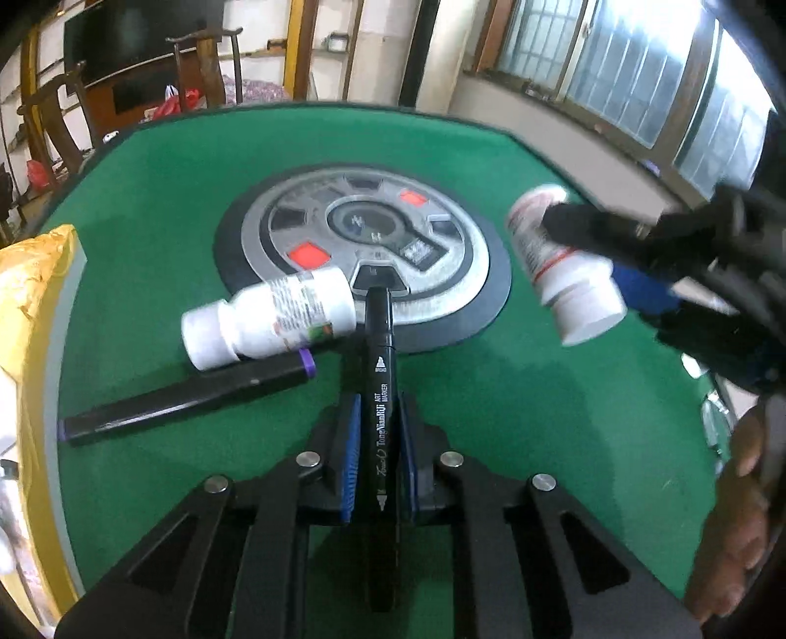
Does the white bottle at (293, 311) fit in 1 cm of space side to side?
no
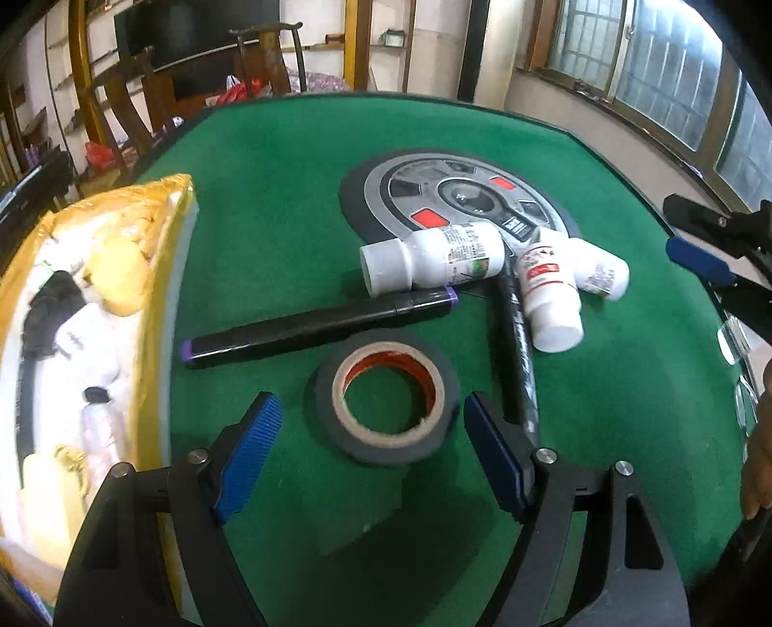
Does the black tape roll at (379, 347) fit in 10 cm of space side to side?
yes
